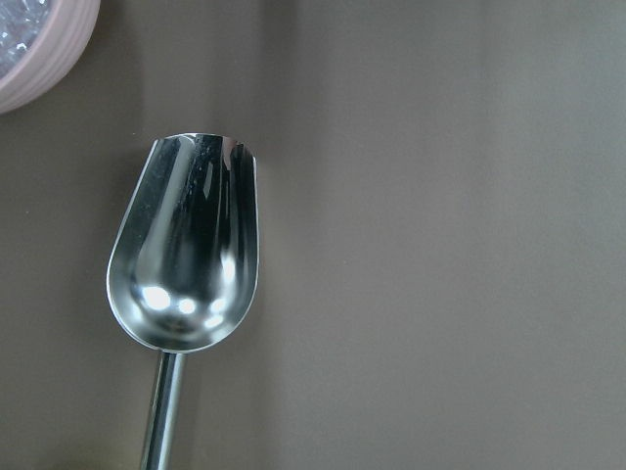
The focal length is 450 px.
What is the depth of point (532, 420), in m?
0.335
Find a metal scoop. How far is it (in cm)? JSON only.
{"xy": [181, 274], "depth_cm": 29.7}
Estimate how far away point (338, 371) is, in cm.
33.6
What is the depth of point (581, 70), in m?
0.308
